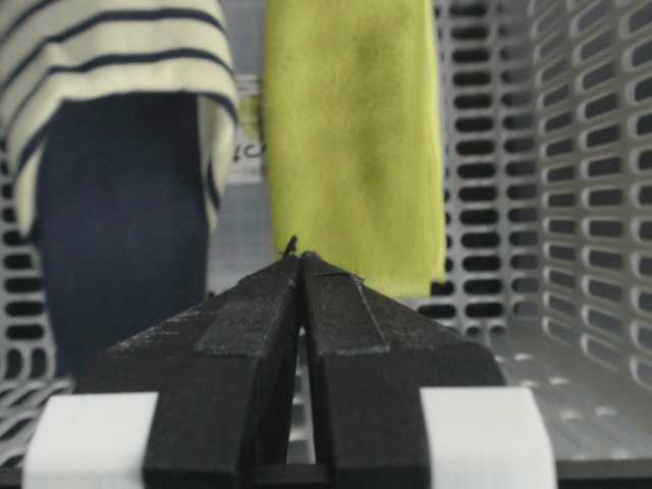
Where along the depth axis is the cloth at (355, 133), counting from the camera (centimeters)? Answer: around 29.0 centimeters
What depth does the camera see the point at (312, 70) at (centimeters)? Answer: around 28.9 centimeters
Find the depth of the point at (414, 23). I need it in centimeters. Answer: around 28.4 centimeters
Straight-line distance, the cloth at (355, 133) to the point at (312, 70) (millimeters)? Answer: around 34 millimeters
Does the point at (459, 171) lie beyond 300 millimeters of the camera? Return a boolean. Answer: true
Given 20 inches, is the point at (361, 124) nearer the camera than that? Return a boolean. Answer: true
